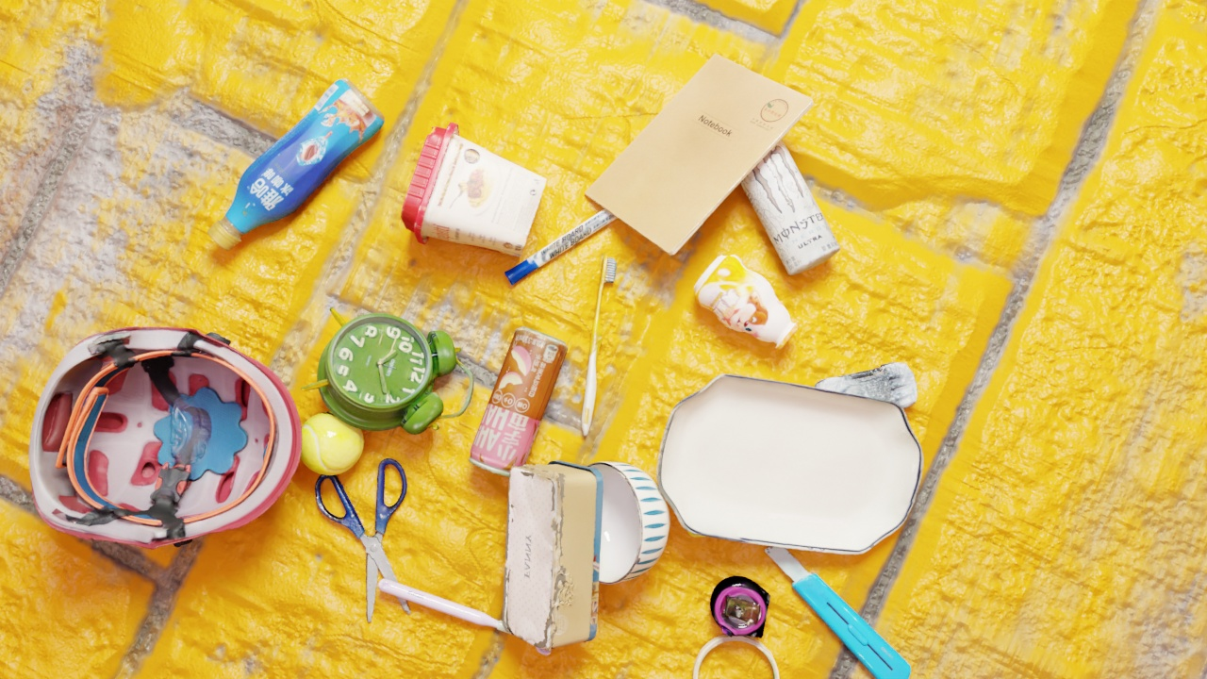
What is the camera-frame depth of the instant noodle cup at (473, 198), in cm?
88.3
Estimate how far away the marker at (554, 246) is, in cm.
91.5
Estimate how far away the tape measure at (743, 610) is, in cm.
85.8
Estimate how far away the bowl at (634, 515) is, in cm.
84.9
